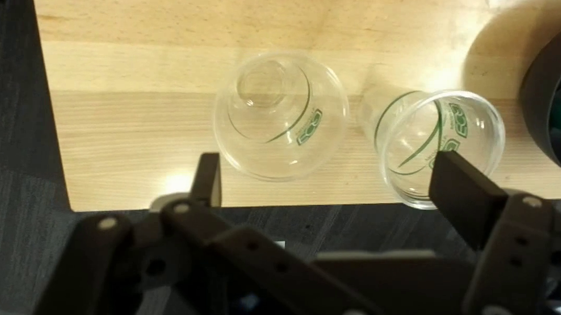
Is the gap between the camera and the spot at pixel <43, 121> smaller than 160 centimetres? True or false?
true
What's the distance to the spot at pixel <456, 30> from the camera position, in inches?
The camera is 14.3 inches from the spot at pixel <456, 30>.
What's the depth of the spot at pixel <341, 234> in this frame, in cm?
Maybe 136.2 centimetres.
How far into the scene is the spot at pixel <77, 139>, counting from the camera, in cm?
Looks like 35.6 centimetres.
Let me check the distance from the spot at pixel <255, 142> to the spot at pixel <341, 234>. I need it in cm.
About 105.0 centimetres apart.
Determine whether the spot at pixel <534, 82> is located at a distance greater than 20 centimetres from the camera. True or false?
true
